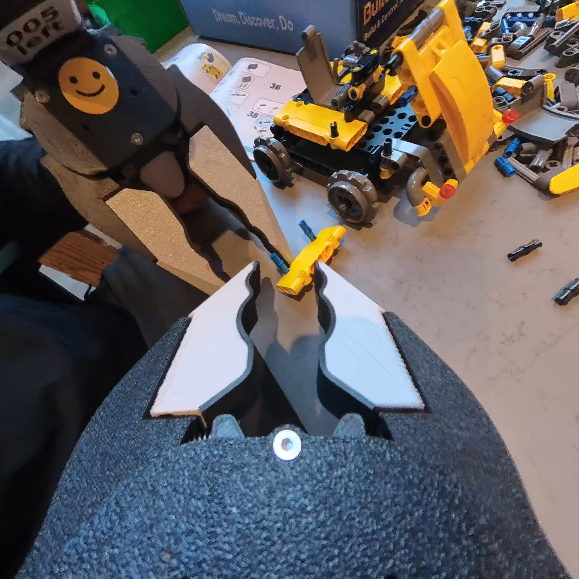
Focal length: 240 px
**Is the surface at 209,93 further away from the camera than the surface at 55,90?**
Yes.

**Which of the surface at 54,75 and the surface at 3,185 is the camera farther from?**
surface at 3,185

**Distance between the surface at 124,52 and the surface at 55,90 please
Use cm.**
3.9

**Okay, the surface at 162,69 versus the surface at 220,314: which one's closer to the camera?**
surface at 220,314

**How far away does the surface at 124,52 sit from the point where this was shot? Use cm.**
12.6

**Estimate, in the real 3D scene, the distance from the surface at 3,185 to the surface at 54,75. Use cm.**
19.9

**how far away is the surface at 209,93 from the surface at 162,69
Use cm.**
21.6

